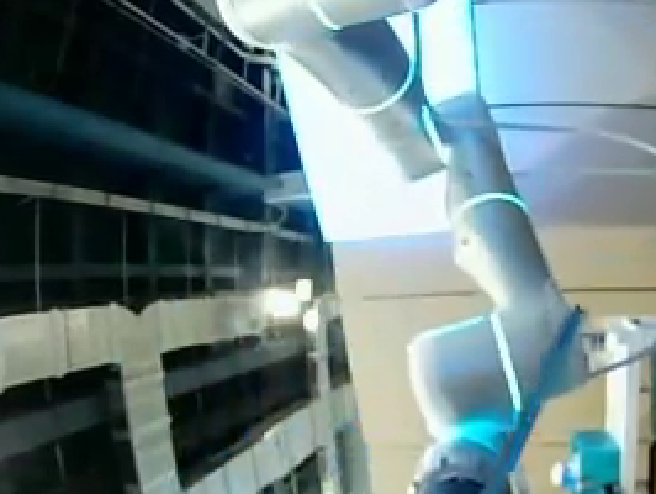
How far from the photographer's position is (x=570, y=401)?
211.8cm

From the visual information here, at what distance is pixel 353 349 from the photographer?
2.441 metres

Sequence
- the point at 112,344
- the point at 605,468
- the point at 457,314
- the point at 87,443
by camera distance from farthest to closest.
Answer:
1. the point at 112,344
2. the point at 87,443
3. the point at 457,314
4. the point at 605,468

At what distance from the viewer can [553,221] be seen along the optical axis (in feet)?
6.714

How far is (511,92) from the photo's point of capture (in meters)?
2.039

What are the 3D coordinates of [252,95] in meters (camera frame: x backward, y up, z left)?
(-6.393, 1.908, 1.030)

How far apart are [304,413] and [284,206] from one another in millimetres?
2757

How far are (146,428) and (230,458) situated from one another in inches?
49.99

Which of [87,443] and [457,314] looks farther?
[87,443]

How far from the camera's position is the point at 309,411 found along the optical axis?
6878 millimetres

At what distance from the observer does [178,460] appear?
197.54 inches

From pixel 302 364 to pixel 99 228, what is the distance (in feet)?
11.679

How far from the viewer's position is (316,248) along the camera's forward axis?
738.6cm

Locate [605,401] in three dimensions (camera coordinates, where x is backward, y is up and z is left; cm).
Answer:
(-205.4, -68.7, -125.2)

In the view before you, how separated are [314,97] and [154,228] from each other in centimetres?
386.2

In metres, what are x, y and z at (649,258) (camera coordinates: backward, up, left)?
(-1.905, -0.001, -1.337)

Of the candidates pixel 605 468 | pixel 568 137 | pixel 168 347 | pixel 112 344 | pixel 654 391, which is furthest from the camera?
pixel 168 347

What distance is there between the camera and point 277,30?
16.69 inches

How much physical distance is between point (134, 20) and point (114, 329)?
2982 mm

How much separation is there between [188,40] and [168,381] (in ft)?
11.703

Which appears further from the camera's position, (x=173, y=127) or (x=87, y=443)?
(x=173, y=127)

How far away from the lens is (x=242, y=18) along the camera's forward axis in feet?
1.361
